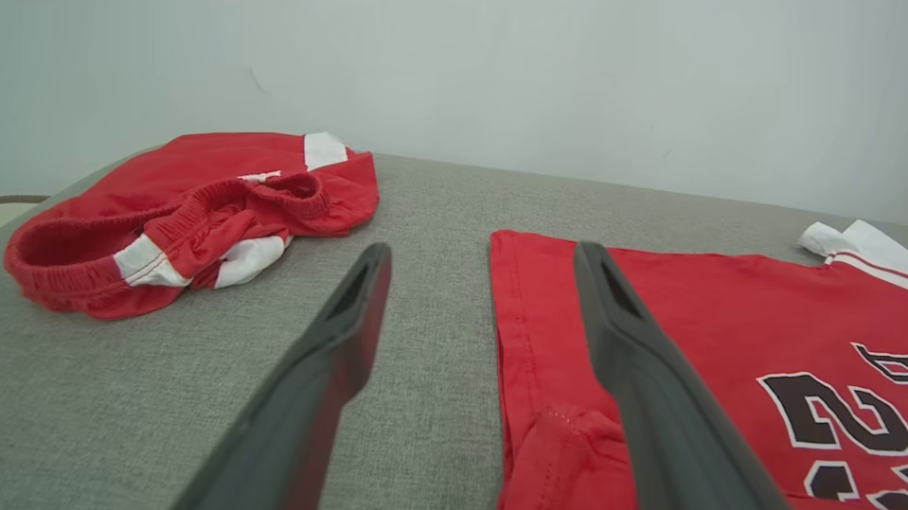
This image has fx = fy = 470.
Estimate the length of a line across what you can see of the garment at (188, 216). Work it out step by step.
Physical size ≈ 22.9 cm
Edges: (8, 272), (372, 160)
Size in pixels = √((372 - 8)² + (272 - 160)²) = 381 px
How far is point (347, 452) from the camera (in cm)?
18.5
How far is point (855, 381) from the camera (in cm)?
24.3
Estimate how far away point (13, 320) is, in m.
0.225
